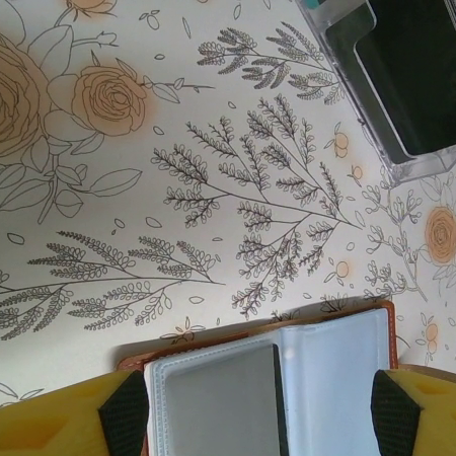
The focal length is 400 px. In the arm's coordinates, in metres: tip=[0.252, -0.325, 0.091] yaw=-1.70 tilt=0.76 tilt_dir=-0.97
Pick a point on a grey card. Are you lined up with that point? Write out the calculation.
Grey card: pixel (220, 415)
Going straight down, the gripper lands at: (149, 336)
Error right in the picture ≈ 0.025 m
Error up in the picture ≈ -0.034 m
Picture right, in the arm's axes = (cos(yaw), sin(yaw)) = (cos(-1.70), sin(-1.70)) = (-0.129, -0.992)
Picture up, in the arm's axes = (-sin(yaw), cos(yaw)) = (0.992, -0.129)
Move = error right × picture right + error up × picture up = 0.025 × (-0.129, -0.992) + (-0.034) × (0.992, -0.129) = (-0.037, -0.020) m
Goal = tip + move = (0.252, -0.325) + (-0.037, -0.020) = (0.215, -0.345) m
Length of the move = √((-0.037)² + (-0.020)²) = 0.042 m
Lined up (within 0.02 m)? 0.042 ≥ 0.02, so no
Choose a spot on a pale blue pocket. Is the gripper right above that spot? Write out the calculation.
Pale blue pocket: pixel (342, 375)
Going straight down, the gripper lands at: (149, 336)
Error right in the picture ≈ 0.094 m
Error up in the picture ≈ -0.030 m
Picture right, in the arm's axes = (cos(yaw), sin(yaw)) = (cos(-1.70), sin(-1.70)) = (-0.129, -0.992)
Picture up, in the arm's axes = (-sin(yaw), cos(yaw)) = (0.992, -0.129)
Move = error right × picture right + error up × picture up = 0.094 × (-0.129, -0.992) + (-0.030) × (0.992, -0.129) = (-0.042, -0.089) m
Goal = tip + move = (0.252, -0.325) + (-0.042, -0.089) = (0.210, -0.414) m
Length of the move = √((-0.042)² + (-0.089)²) = 0.098 m
Lined up (within 0.02 m)? 0.098 ≥ 0.02, so no
